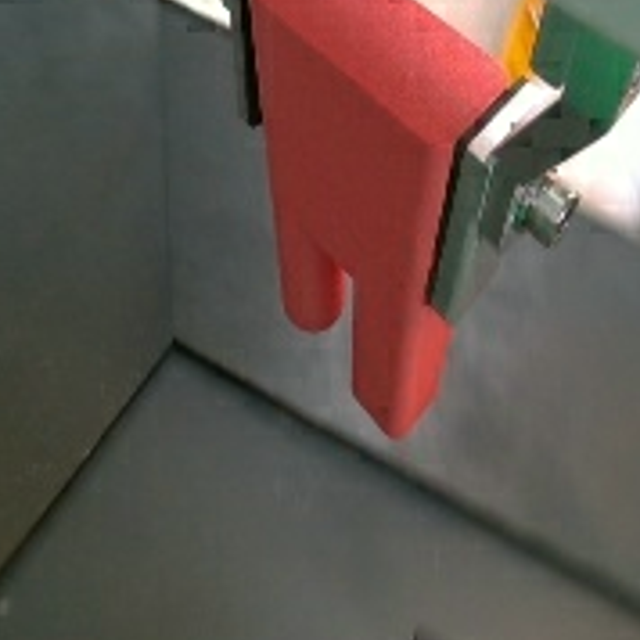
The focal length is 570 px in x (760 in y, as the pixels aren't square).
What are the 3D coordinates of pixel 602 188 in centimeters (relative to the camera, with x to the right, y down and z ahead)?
(26.7, -9.3, 52.7)

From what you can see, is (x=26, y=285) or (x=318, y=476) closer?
(x=26, y=285)

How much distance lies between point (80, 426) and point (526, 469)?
0.306m

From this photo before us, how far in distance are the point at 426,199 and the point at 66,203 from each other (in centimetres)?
31.1

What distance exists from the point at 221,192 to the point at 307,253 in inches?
11.79

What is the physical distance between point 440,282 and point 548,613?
32.8 cm

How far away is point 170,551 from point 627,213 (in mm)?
461

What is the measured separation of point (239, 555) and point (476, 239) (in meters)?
0.271

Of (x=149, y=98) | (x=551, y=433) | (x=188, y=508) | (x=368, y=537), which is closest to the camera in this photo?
(x=188, y=508)

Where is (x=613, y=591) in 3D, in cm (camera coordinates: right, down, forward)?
(20.9, 14.6, 40.4)

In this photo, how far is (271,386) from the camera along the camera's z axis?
0.422 m

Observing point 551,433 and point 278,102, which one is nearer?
point 278,102

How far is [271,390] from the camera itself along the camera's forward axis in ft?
1.384

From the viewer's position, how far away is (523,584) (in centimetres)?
38.9

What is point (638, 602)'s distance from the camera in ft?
1.320

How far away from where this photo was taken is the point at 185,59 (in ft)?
1.537

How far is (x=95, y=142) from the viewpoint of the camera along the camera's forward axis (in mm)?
386

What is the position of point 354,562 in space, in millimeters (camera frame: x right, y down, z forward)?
(22, 115, 360)

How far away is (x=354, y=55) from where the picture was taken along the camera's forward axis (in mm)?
107

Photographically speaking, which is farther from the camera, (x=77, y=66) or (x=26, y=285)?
(x=77, y=66)

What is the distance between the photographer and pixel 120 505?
0.335 meters

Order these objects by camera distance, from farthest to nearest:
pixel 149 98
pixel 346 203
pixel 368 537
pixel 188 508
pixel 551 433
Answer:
pixel 149 98, pixel 551 433, pixel 368 537, pixel 188 508, pixel 346 203

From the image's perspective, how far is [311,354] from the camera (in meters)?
0.426
